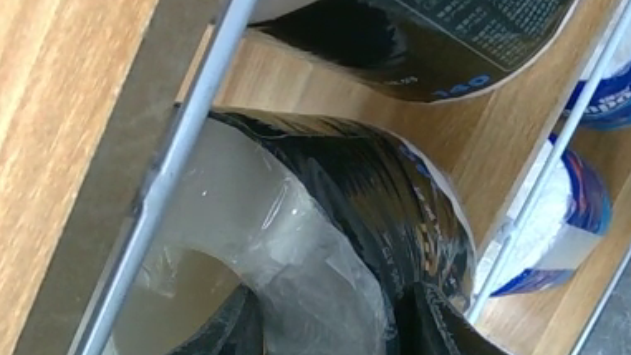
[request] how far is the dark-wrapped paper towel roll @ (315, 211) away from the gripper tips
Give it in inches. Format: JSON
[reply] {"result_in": 1.3}
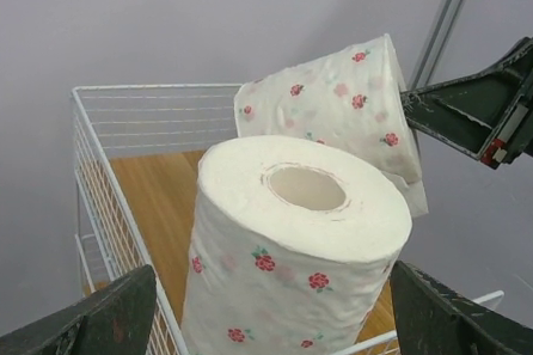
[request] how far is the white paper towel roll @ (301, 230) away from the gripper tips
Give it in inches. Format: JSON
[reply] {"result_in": 2.4}
